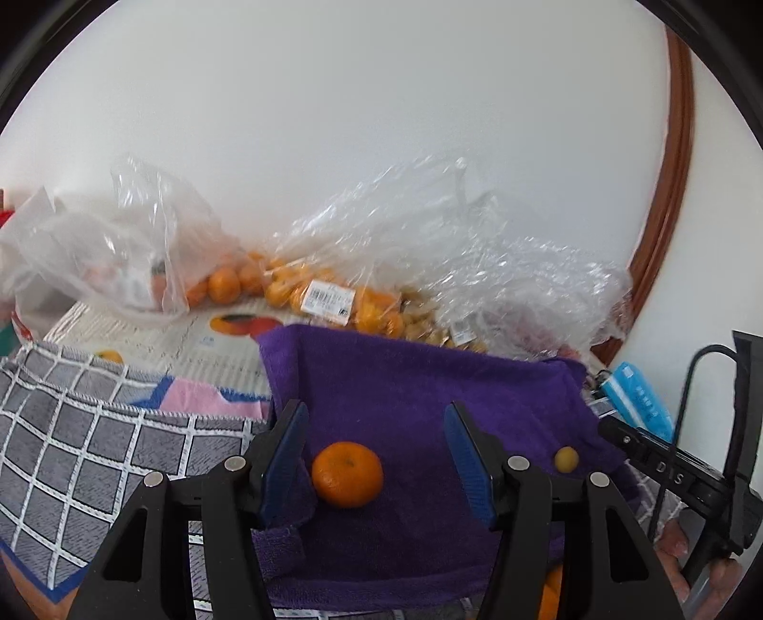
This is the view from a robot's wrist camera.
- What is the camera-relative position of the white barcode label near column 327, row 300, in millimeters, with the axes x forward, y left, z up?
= (311, 52, 33)
